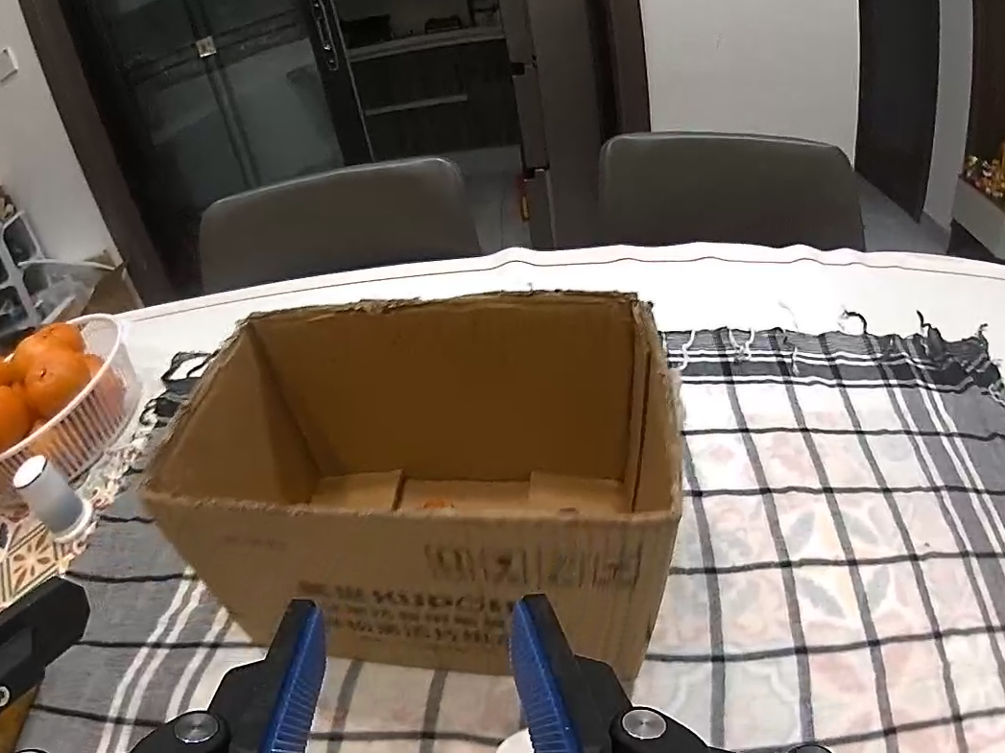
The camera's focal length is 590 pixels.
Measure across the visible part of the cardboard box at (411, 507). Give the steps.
True size ≈ 19.7 cm
Endpoints: (406, 664), (419, 302)
Apparent size = sqrt((419 - 406)^2 + (664 - 302)^2) = 362 px
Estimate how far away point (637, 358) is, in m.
0.294
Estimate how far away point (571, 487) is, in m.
0.378
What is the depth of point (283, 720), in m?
0.081
